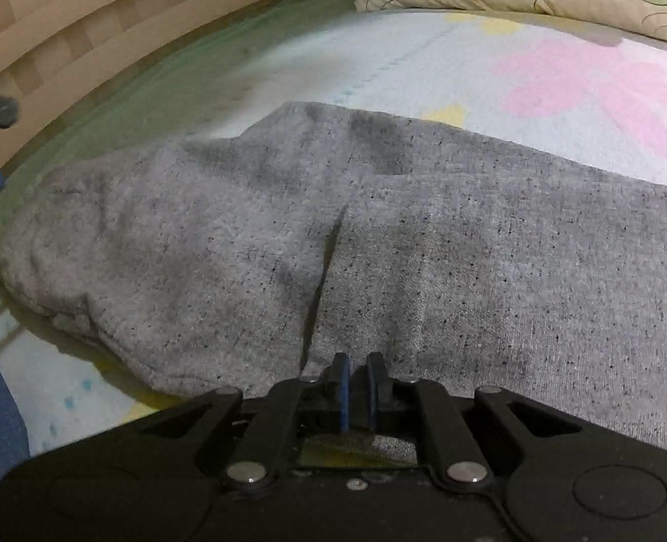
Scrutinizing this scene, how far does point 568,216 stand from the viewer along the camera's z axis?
0.156m

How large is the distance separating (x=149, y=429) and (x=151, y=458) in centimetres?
1.4

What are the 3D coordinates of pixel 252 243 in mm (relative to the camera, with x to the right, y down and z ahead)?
(-45, -15, 206)

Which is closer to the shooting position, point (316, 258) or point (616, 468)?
point (616, 468)

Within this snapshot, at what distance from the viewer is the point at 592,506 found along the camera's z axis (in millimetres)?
40

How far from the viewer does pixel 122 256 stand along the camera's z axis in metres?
0.221

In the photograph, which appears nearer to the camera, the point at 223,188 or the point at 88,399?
the point at 88,399

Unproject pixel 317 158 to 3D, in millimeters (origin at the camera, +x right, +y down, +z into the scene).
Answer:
(-11, -78, 253)

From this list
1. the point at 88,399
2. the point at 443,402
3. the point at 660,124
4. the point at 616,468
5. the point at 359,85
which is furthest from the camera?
the point at 359,85

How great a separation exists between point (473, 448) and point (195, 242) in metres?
0.199

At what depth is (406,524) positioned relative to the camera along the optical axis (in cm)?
4.4

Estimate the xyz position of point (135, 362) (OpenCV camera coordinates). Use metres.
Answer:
(-0.098, 0.044, 0.165)

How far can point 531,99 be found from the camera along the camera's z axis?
11.40 inches

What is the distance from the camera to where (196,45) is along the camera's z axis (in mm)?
701

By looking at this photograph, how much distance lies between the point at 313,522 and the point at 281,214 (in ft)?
0.612

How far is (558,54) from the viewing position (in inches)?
14.01

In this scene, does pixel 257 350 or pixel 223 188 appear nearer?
pixel 257 350

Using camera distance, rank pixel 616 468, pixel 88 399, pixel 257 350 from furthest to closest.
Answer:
pixel 88 399
pixel 257 350
pixel 616 468

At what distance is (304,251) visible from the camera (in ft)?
0.619

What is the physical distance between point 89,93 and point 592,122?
31.93 inches

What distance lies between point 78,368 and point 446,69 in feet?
1.444

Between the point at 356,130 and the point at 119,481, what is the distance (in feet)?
0.837

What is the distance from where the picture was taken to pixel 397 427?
0.298ft
